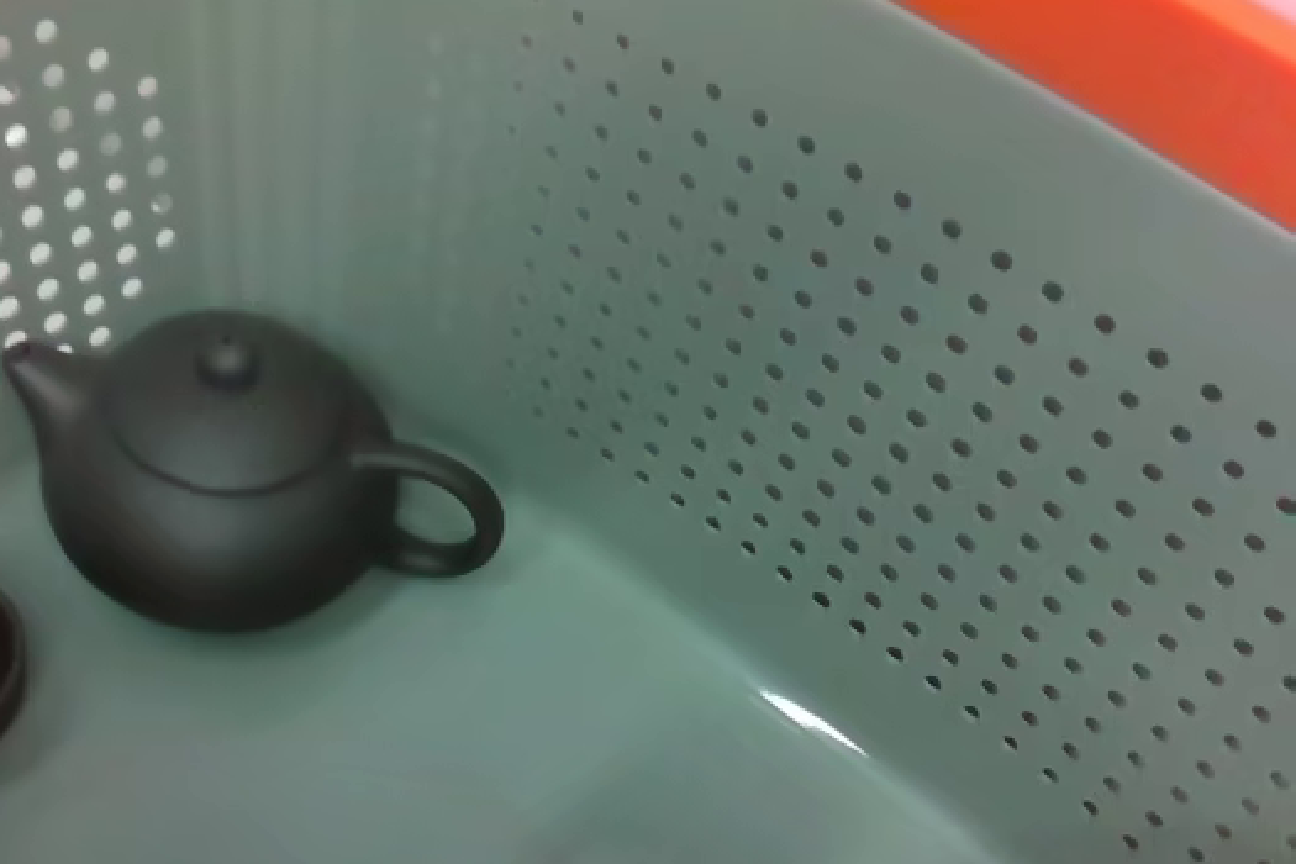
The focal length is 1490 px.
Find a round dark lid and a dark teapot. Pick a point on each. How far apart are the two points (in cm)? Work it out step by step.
Round dark lid: at (218, 398), depth ≈ 33.0 cm
Dark teapot: at (223, 467), depth ≈ 32.5 cm
Difference across the image ≈ 1.6 cm
Depth difference = 33.0 − 32.5 = 0.5 cm
Distance = √(difference across the image² + depth difference²) = √(1.6² + 0.5²) = 1.7 cm
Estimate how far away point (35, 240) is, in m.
0.328
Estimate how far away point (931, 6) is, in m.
0.243
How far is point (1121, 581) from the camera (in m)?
0.283
